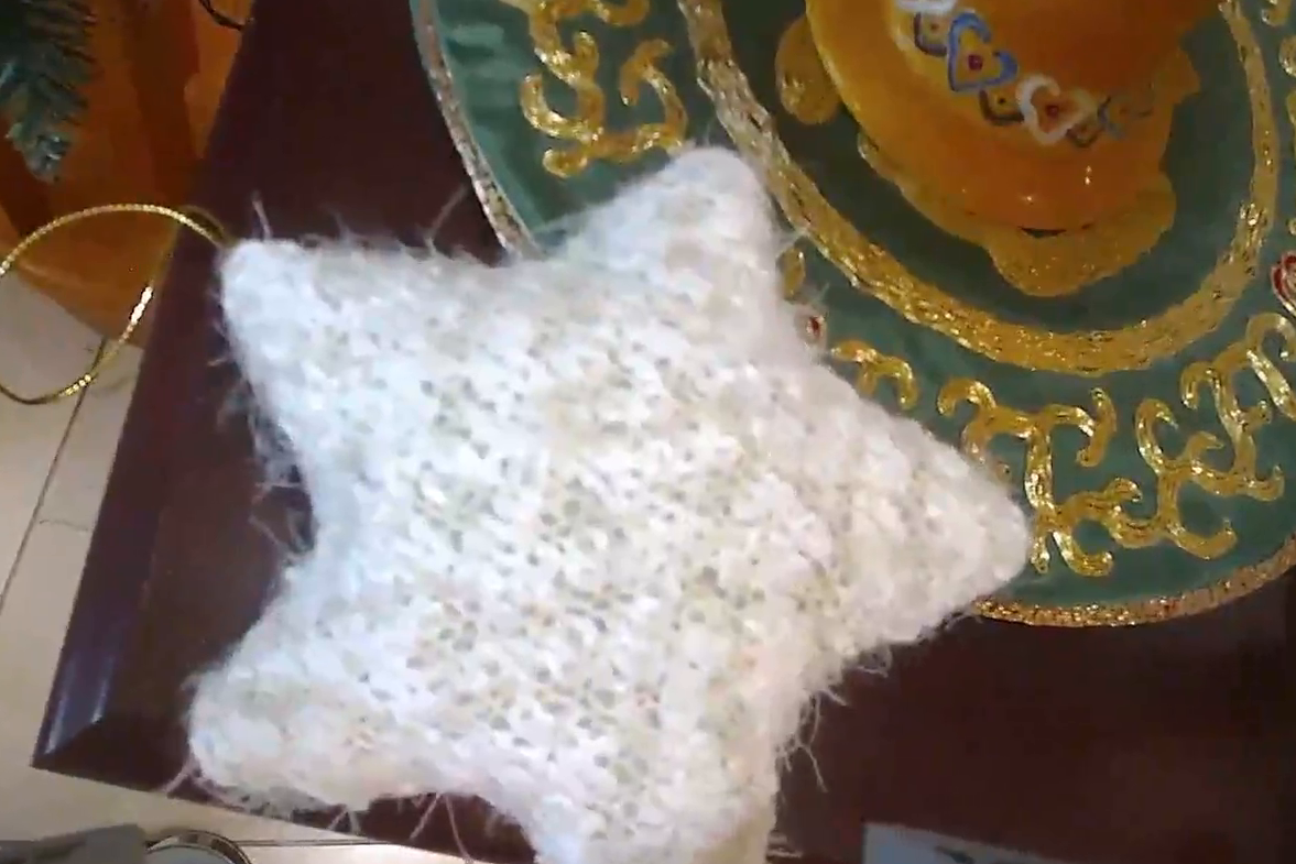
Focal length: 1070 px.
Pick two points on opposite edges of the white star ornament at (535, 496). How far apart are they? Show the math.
Actual size ≈ 10.8 cm
Endpoints: (238, 383), (914, 642)
Size in pixels = √((914 - 238)² + (642 - 383)²) = 724 px
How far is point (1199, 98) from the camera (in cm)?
22.6
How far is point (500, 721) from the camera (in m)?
0.136
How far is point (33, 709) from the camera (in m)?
0.807
